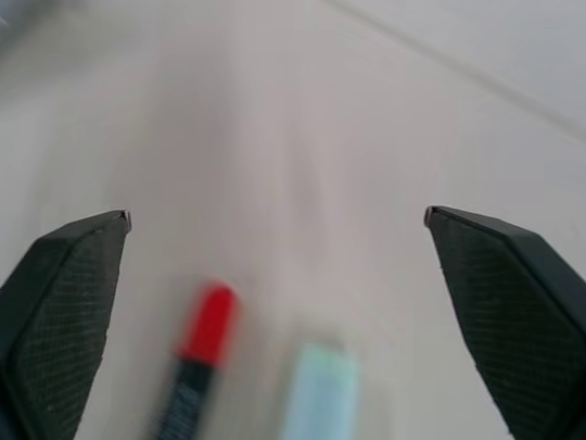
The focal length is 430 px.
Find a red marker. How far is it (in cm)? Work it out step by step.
Position in the image: (198, 377)
Edge pixels: (178, 362), (214, 374)
Apparent span = √((214 - 178)² + (374 - 362)²) = 38 px
Real span ≈ 1.5 cm
Depth = focal length · real span / apparent span = 430 · 1.5 / 38 = 17.0 cm
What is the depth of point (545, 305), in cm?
6.2
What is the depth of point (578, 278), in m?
0.064
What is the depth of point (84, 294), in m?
0.076
